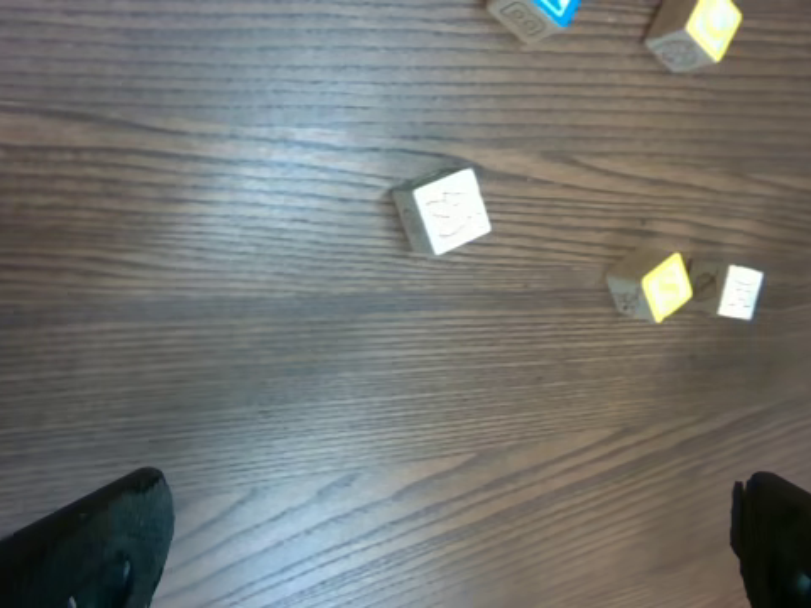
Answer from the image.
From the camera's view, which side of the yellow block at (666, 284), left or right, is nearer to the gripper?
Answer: Left
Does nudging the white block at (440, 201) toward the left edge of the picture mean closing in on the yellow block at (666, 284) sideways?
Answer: No
